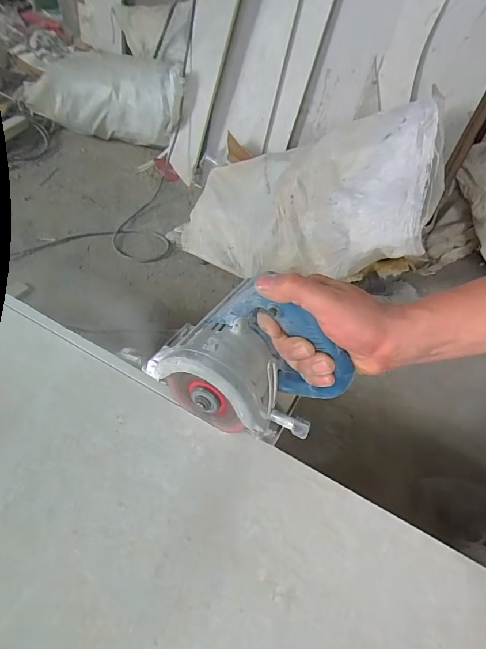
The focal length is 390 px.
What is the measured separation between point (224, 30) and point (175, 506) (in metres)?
1.099

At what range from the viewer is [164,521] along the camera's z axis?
0.363 m

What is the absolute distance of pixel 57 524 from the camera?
13.79 inches

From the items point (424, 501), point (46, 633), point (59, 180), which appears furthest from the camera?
point (59, 180)

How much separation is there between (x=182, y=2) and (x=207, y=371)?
5.052 feet

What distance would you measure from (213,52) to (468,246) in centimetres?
88.8

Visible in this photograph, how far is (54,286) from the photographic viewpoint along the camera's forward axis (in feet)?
3.003

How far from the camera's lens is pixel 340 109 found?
1.020 meters

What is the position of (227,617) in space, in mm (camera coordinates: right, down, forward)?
(-13, 244, 322)

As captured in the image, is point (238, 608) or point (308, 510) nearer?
point (238, 608)

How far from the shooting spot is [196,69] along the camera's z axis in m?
1.092

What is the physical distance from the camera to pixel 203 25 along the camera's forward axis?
1.027 meters

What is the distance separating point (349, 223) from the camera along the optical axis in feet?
2.675

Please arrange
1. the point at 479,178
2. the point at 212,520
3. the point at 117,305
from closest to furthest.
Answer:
the point at 212,520 → the point at 117,305 → the point at 479,178

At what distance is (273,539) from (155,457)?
0.465 feet

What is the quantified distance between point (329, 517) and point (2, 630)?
28.8cm

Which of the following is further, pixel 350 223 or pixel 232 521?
pixel 350 223

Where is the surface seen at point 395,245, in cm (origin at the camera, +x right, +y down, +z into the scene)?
(29.4, -15.3, 74.3)

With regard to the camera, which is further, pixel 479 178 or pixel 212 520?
pixel 479 178

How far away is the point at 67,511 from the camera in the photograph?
35.8cm

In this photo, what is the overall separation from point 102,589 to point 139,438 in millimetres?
135

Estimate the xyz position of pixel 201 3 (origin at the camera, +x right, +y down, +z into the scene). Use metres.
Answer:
(-0.111, -0.849, 1.021)

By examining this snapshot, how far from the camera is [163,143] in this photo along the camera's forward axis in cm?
125.9
